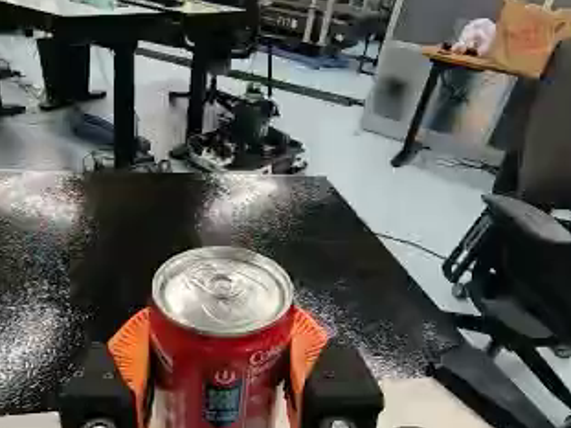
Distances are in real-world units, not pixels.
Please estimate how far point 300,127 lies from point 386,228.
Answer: Roughly 4.9 feet.
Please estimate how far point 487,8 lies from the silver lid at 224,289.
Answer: Roughly 11.1 feet.
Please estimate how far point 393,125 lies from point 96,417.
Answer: Roughly 11.9 feet.
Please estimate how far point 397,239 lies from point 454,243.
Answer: Roughly 1.0 feet.
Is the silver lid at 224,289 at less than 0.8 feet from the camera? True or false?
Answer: True.
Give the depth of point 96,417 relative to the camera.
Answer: Roughly 0.4 feet.
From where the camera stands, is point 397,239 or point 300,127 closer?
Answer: Point 397,239.
